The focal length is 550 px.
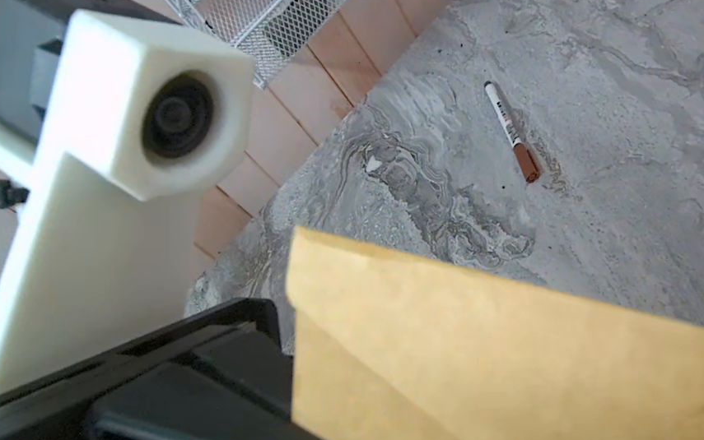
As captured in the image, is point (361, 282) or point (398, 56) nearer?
point (361, 282)

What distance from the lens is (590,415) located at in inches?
3.33

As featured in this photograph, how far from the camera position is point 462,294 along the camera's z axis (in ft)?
0.308

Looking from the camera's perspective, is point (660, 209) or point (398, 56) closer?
point (660, 209)

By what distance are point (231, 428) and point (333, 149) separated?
0.568 m

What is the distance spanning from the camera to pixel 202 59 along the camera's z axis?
0.121 m

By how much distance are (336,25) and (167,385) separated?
0.595 m

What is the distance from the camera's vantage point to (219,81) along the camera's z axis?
126mm

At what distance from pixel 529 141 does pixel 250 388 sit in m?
0.427

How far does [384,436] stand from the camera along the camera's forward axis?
108 millimetres

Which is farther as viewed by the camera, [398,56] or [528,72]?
[398,56]

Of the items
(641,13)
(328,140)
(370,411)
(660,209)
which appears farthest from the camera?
(328,140)

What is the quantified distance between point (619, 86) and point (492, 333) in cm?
45.7

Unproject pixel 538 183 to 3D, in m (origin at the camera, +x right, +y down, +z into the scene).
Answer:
(0.166, -0.030, 0.465)

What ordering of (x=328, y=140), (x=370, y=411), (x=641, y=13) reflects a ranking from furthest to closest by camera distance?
(x=328, y=140) → (x=641, y=13) → (x=370, y=411)

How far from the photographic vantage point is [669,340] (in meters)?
0.076

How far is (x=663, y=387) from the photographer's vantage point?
3.06 inches

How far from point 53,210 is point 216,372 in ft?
0.148

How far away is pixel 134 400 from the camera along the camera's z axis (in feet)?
0.409

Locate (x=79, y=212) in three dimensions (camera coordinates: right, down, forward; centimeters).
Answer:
(-5.5, -0.2, 13.3)

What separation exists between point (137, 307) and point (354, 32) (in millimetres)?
582

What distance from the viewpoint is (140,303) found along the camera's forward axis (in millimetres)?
155

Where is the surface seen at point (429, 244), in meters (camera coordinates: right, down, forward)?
(0.074, 0.021, 0.505)
